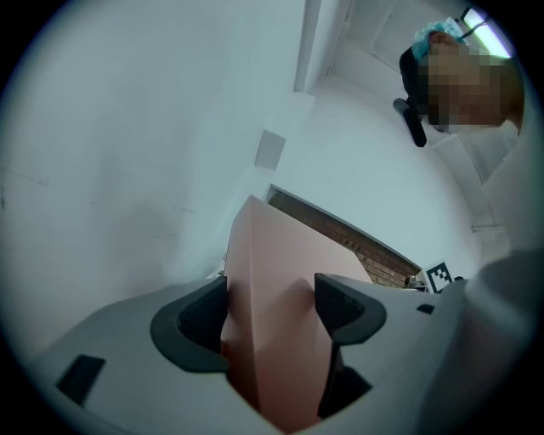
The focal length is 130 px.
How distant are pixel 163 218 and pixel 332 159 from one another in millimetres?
1039

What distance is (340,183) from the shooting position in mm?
846

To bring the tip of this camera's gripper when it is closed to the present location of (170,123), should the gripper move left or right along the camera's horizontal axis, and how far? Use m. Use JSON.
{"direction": "left", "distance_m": 0.235}

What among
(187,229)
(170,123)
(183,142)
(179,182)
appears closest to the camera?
(170,123)

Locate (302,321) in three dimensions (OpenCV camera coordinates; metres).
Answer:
(0.021, 0.072, 0.072)

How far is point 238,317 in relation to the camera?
6.7 centimetres

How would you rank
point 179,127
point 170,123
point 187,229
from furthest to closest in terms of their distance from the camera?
1. point 187,229
2. point 179,127
3. point 170,123

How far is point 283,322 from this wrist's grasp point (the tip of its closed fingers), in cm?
4.5

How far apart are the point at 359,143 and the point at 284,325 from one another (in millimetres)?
1256

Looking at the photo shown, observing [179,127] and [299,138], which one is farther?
[299,138]

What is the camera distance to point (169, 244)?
0.387 metres

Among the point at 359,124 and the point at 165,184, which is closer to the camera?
the point at 165,184

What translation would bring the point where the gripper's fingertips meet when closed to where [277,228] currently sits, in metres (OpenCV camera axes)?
(-0.002, -0.042, 0.010)

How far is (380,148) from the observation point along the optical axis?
83.4 centimetres

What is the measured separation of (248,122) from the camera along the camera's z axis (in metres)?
0.508

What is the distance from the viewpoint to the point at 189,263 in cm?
56.4

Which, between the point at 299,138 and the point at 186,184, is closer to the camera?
the point at 186,184

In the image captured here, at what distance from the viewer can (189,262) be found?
55.3 cm

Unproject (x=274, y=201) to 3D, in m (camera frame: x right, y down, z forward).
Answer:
(0.033, -0.118, 1.010)

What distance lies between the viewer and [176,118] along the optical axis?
214mm

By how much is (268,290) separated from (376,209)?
43.88 inches

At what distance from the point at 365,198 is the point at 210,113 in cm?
105.0

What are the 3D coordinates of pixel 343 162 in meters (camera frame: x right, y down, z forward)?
(0.548, -0.406, 0.848)

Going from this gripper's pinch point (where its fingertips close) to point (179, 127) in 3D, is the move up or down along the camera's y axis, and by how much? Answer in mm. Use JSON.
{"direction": "up", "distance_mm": 272}

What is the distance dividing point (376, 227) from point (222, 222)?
111.7cm

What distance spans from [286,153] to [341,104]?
30.05 inches

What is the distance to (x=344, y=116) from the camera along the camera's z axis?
85.2cm
